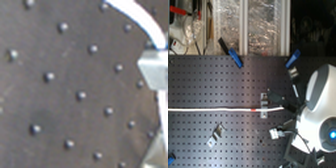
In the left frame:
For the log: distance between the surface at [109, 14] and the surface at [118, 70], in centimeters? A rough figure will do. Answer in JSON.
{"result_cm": 3}
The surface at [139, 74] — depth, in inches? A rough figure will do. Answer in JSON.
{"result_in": 7}
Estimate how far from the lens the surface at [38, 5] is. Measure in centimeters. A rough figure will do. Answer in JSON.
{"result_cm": 14}
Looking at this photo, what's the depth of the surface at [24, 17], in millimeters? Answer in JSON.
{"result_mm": 134}
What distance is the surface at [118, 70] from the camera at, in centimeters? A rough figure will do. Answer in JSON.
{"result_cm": 17}
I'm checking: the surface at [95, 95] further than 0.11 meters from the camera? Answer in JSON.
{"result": true}
